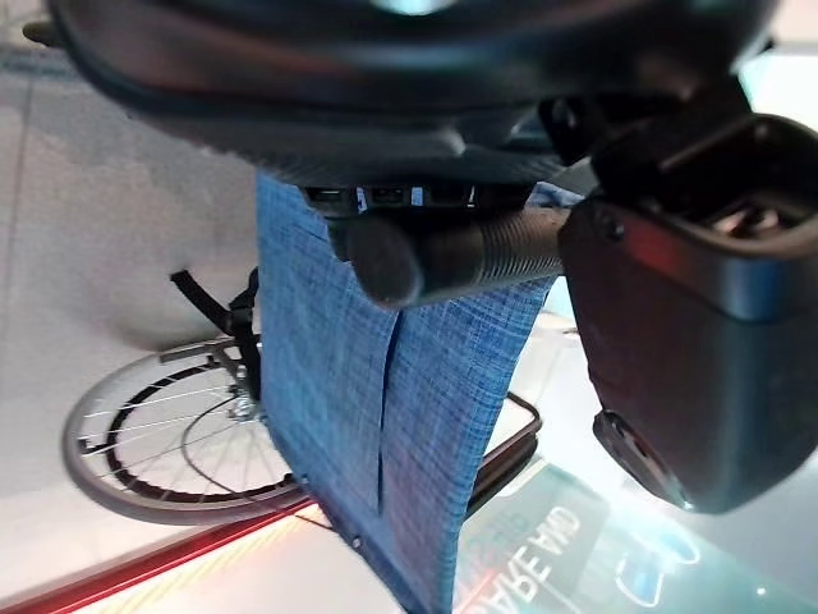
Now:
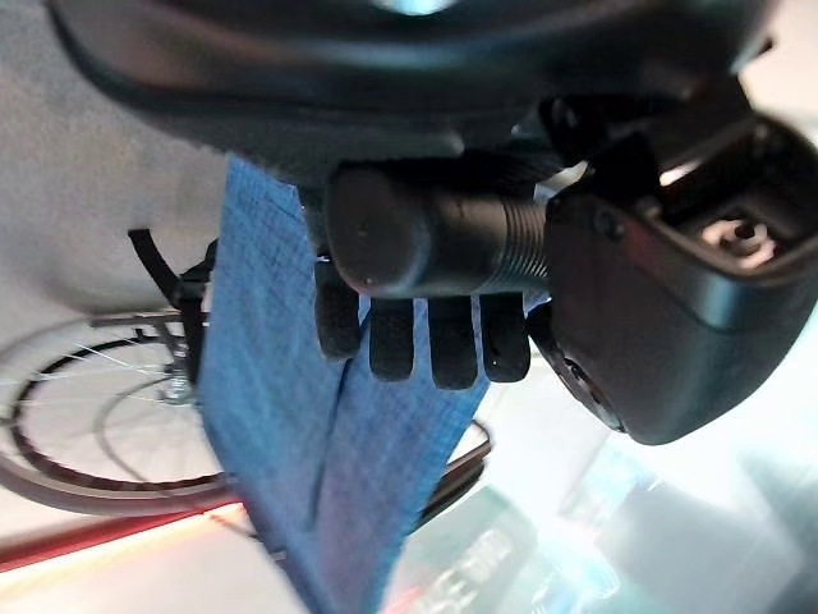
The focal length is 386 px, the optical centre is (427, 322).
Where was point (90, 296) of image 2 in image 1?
[155, 334]
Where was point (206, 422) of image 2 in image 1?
[274, 433]
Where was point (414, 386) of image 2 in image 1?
[449, 374]
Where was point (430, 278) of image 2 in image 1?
[426, 286]
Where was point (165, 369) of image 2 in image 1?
[230, 389]
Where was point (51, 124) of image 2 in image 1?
[98, 189]
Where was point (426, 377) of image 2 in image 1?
[458, 365]
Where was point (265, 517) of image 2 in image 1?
[338, 510]
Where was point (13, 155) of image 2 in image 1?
[71, 222]
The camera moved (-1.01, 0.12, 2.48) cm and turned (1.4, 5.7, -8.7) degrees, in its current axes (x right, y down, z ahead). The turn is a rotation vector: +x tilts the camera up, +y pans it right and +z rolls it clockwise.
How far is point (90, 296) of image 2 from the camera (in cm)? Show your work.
In image 1: (155, 334)
Lens distortion: small
Corrected for the turn = (155, 334) rotated by (-1.4, -5.7, 8.7) degrees = (94, 297)
Parallax in x = 94 - 90 = 4 px, too small to triangulate
Depth by eye ≈ 66.8 cm
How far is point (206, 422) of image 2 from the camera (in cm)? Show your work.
In image 1: (274, 433)
Lens distortion: small
Corrected for the turn = (274, 433) rotated by (-1.4, -5.7, 8.7) degrees = (209, 420)
Parallax in x = 209 - 206 = 3 px, too small to triangulate
Depth by eye ≈ 59.8 cm
